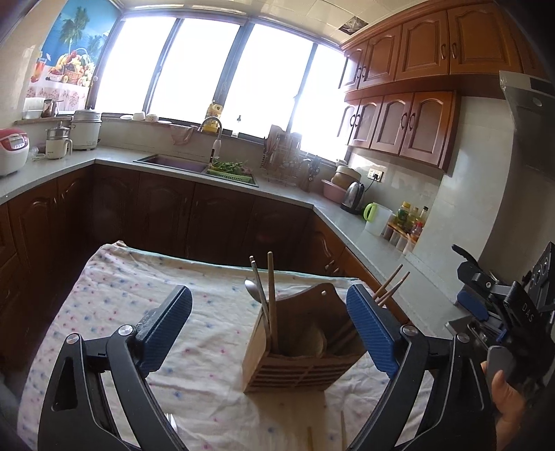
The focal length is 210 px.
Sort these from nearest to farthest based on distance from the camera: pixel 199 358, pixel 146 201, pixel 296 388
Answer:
1. pixel 296 388
2. pixel 199 358
3. pixel 146 201

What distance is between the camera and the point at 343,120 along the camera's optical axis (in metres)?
1.596

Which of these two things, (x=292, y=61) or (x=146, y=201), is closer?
(x=146, y=201)

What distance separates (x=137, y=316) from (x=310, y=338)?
29.2 cm

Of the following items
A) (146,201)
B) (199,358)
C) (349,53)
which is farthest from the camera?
(349,53)

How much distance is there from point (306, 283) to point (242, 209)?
0.772 m

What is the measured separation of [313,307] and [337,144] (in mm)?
1958

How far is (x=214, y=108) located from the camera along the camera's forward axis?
4.861 feet

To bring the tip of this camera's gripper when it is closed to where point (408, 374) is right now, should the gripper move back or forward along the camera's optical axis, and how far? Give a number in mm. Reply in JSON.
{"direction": "back", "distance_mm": 84}

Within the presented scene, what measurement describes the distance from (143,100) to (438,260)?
2385 millimetres

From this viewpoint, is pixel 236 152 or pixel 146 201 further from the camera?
pixel 236 152

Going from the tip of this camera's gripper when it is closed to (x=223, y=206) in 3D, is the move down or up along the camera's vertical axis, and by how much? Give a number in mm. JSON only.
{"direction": "up", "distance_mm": 160}

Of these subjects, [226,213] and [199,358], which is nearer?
[199,358]

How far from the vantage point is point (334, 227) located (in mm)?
1011

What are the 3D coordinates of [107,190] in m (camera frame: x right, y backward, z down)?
(-0.993, -1.050, -0.229)

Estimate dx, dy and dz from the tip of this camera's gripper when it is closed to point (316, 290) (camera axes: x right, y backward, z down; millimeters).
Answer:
(63, -129, 45)

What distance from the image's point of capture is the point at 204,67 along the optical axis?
1447 mm

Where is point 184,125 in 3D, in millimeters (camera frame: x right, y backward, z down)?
(-707, -1591, -873)

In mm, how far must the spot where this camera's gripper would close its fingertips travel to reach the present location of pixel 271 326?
102

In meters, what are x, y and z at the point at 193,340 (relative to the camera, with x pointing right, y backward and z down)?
(-0.124, -0.311, 0.190)

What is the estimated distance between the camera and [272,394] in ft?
0.836

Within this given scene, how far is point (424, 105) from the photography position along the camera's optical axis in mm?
763

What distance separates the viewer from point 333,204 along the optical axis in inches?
59.78

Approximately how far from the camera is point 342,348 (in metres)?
0.254

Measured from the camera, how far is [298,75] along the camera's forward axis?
159.3cm

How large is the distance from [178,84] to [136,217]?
1.248 m

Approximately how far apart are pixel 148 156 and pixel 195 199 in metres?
0.540
